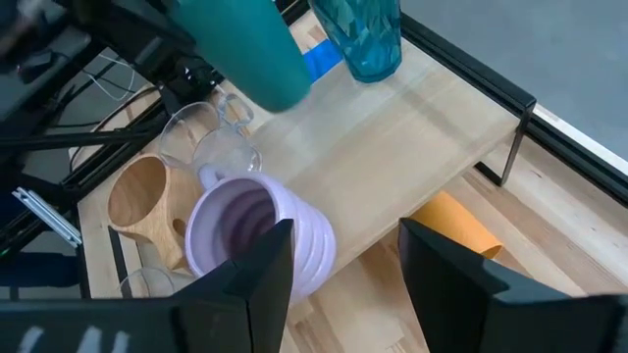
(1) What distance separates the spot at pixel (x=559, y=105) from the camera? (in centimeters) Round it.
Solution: Roughly 122 centimeters
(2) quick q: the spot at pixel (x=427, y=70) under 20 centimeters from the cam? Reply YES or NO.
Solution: NO
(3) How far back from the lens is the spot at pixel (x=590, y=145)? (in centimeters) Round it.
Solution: Roughly 37 centimeters
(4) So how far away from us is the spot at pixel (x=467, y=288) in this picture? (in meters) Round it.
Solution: Roughly 0.06 meters
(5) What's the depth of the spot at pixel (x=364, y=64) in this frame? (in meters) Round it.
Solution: Roughly 0.32 meters
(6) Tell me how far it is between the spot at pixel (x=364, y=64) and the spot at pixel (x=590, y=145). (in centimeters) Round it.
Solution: Roughly 28 centimeters
